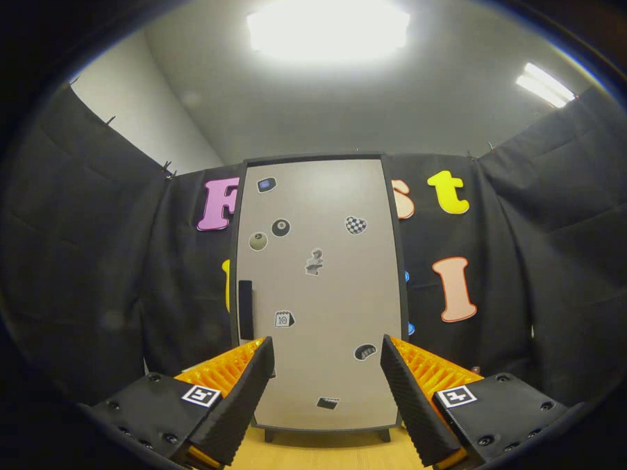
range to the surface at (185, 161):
187 centimeters
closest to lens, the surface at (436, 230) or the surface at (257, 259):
the surface at (257, 259)
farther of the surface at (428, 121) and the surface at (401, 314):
the surface at (428, 121)
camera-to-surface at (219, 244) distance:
93 centimeters
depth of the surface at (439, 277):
78 centimeters
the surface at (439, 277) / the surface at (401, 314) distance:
50 centimeters
